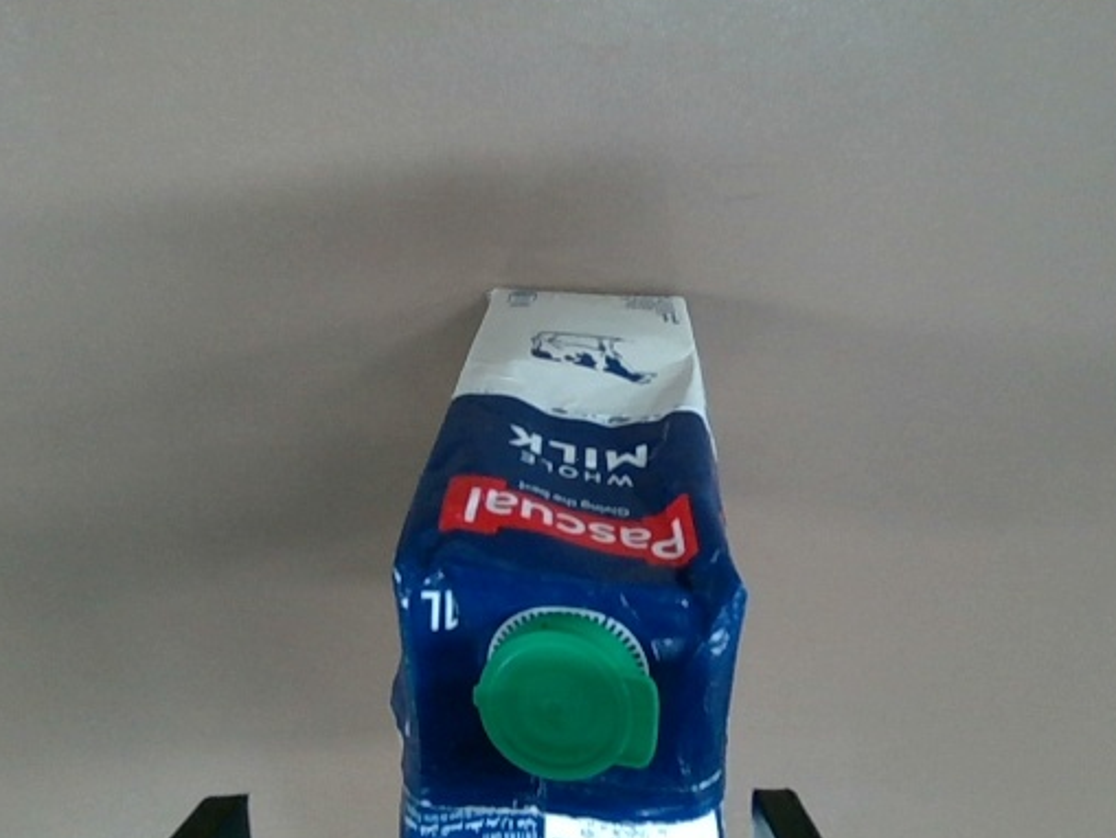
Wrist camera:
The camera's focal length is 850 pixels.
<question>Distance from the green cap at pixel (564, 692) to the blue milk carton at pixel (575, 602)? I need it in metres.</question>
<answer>About 0.017 m</answer>
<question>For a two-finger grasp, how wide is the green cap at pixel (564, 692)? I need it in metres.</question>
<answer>About 0.034 m</answer>
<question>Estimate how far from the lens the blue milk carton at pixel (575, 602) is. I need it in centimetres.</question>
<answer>About 16.4 cm</answer>
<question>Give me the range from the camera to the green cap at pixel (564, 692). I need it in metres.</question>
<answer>About 0.158 m</answer>
